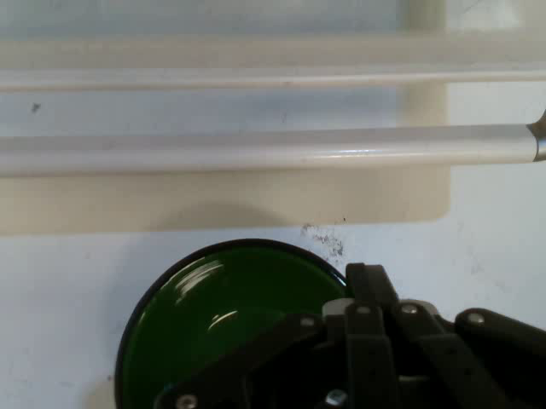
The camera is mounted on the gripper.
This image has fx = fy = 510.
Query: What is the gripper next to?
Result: A green bowl
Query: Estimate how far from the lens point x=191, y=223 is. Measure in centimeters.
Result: I'd estimate 39 centimetres.
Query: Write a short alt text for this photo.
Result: A black gripper reaches over the rim of a shiny green bowl on a white surface, near two pale horizontal bars.
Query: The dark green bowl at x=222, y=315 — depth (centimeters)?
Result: 36 centimetres or so.
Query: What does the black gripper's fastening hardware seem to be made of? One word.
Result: Metal
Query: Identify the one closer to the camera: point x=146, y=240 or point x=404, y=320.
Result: point x=404, y=320
